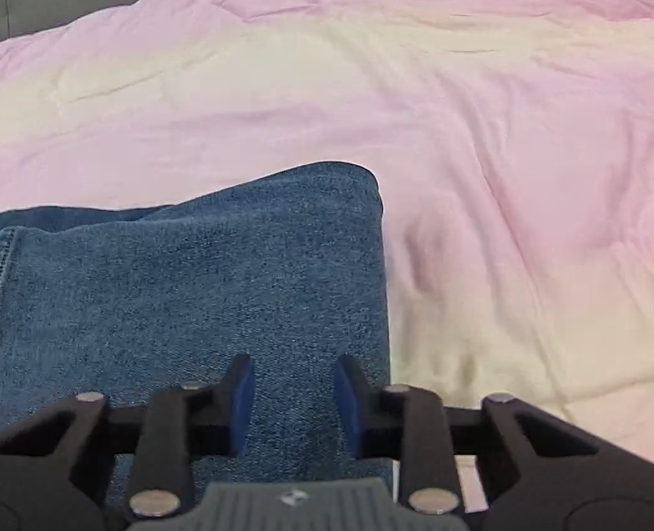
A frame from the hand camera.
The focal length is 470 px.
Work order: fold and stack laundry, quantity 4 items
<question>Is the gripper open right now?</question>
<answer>Yes, it's open.</answer>
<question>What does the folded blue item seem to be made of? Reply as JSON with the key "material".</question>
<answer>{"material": "denim"}</answer>
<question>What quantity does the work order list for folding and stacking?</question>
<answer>4 items</answer>
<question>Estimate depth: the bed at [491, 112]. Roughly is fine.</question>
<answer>39 cm</answer>
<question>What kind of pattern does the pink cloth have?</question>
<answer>Soft, blended pink and yellow bands</answer>
